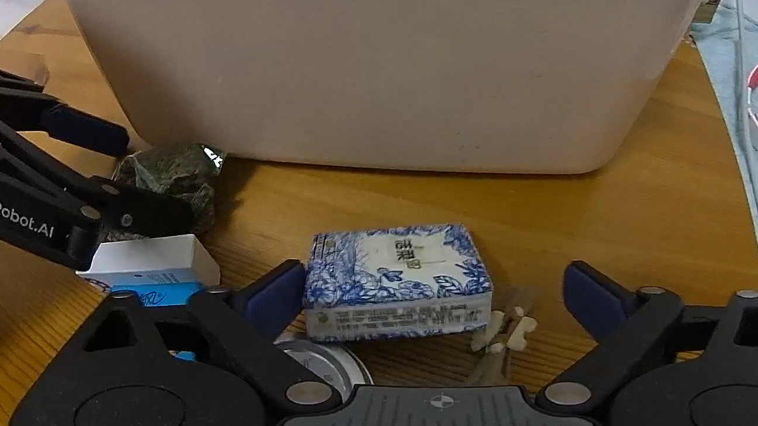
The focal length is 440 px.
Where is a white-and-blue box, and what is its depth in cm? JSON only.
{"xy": [152, 269], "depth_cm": 13.5}
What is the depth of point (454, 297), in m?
0.124
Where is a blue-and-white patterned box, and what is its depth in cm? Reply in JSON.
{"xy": [398, 280], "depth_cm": 12.8}
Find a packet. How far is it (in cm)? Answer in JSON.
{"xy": [169, 175], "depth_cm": 16.5}
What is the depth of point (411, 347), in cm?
15.9
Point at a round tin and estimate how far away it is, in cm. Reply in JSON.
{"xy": [322, 362], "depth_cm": 12.6}
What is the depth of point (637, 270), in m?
0.188
